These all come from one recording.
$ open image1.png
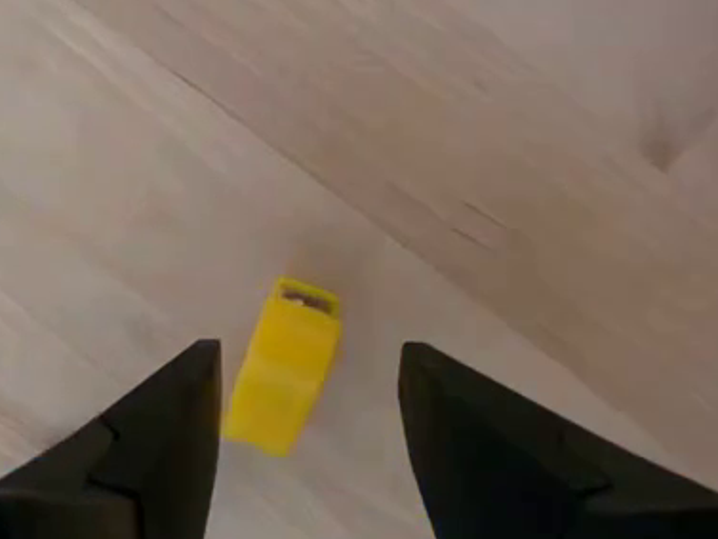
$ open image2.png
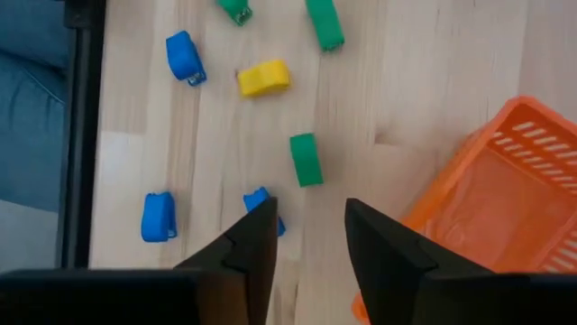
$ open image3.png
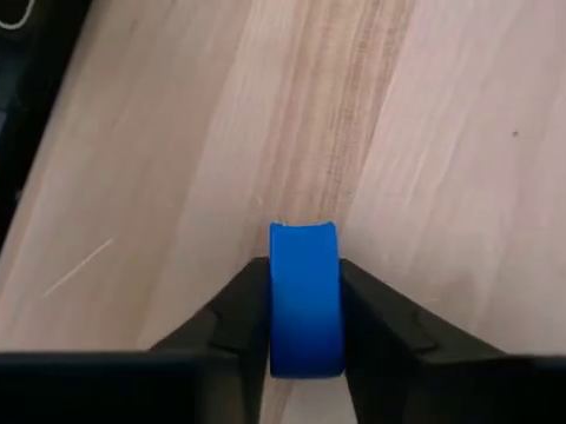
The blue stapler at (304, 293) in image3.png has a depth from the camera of 8.8 cm.
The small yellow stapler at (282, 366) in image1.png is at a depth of 12.8 cm.
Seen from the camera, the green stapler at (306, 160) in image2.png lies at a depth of 20.4 cm.
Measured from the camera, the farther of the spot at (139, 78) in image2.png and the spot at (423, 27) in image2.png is the spot at (139, 78) in image2.png.
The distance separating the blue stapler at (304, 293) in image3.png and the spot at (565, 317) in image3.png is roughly 7.7 cm.
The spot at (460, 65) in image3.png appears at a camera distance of 11.2 cm.
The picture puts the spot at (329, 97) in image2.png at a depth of 22.1 cm.
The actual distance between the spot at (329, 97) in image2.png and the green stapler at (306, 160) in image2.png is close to 5.4 cm.
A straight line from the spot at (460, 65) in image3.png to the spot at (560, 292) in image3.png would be 7.0 cm long.
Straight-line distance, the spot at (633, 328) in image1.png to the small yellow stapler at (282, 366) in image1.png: 8.0 cm.
